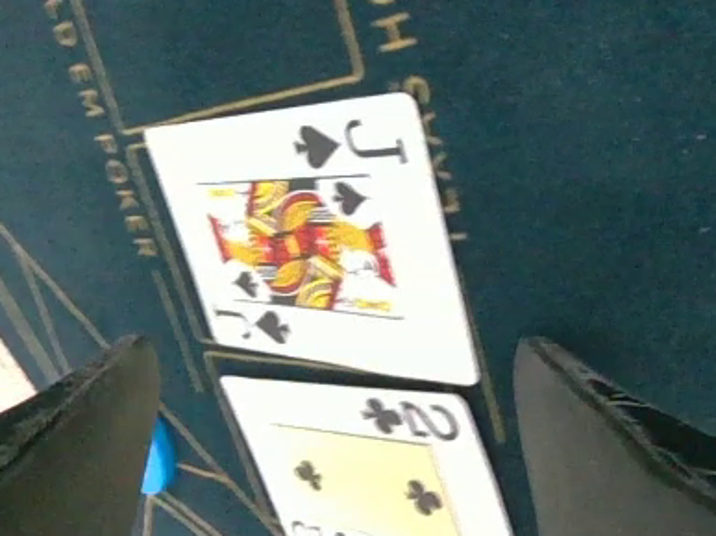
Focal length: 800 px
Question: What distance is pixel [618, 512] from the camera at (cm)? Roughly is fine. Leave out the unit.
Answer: 9

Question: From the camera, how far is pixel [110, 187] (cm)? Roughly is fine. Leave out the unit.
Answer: 23

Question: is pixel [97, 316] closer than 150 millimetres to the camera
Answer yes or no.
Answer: No

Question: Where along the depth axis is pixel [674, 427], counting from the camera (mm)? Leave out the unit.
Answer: 98

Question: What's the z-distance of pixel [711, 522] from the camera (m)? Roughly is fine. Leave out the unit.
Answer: 0.07

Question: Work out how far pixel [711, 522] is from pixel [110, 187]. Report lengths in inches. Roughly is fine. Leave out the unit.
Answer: 8

